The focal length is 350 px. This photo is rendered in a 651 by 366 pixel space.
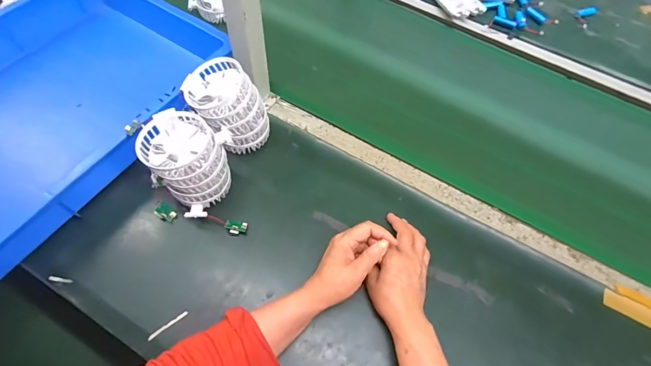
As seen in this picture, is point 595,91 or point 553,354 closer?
point 553,354

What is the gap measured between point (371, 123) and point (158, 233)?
1.519 feet

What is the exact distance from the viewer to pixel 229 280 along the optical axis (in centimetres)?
49.2

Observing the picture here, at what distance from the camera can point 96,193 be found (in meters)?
0.536

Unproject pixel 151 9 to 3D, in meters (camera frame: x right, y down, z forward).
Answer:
(-0.364, -0.363, 0.739)

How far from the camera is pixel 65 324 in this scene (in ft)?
3.367

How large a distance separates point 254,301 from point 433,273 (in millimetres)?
255

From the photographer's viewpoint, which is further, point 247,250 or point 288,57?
point 288,57

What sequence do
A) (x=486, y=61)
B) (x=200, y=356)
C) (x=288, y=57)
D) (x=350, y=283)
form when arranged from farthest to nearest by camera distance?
1. (x=486, y=61)
2. (x=288, y=57)
3. (x=350, y=283)
4. (x=200, y=356)

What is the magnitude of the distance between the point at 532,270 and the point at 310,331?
326 millimetres

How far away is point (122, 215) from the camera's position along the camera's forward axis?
1.745 ft

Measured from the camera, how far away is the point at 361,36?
2.436 ft

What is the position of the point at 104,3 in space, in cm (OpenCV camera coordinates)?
(-43.5, -35.4, 69.8)

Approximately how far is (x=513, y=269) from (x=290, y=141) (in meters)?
0.396

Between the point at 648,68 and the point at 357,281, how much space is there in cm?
79.2

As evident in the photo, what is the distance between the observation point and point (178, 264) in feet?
1.637

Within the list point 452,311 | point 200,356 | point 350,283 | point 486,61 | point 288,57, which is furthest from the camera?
point 486,61

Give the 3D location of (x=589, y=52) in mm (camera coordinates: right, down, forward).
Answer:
(570, -281, 764)

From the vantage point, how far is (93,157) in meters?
0.488

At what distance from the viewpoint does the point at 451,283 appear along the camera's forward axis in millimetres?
500

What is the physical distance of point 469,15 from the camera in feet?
2.569

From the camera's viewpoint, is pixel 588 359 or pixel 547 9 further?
pixel 547 9

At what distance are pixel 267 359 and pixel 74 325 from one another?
0.932 metres
